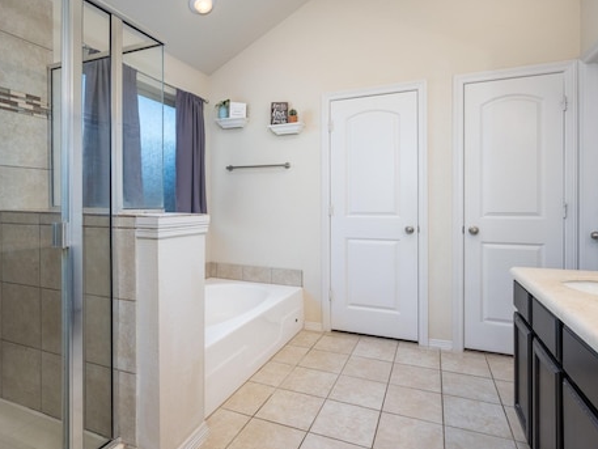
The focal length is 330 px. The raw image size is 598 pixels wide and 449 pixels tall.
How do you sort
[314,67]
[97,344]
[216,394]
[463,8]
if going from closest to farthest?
1. [97,344]
2. [216,394]
3. [463,8]
4. [314,67]

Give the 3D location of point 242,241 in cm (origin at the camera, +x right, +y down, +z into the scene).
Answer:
(-54, 15, 316)

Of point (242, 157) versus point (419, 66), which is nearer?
point (419, 66)

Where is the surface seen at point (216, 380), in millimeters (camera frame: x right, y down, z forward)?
(-450, 834, 1859)

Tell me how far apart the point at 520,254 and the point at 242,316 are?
1.98 m

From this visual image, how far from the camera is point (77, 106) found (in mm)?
1274

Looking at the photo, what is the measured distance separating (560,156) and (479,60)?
87cm

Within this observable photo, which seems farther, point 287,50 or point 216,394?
point 287,50

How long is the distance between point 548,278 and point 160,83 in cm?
203

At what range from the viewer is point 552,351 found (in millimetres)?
1130

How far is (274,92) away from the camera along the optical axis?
293 cm

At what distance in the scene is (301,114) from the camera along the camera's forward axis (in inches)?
113

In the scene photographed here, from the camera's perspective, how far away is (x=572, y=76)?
2.17 meters

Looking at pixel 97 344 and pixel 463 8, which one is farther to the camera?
pixel 463 8

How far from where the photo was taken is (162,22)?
227 cm

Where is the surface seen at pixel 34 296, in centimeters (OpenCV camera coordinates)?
(-122, 33, 155)

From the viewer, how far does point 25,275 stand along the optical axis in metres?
1.59

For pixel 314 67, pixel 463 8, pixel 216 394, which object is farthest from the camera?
pixel 314 67

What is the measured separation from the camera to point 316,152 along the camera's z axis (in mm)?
2837

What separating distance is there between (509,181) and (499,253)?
52 cm

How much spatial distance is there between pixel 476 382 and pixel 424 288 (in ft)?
2.26

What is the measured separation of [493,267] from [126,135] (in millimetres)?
2499

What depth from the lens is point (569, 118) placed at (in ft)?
7.19
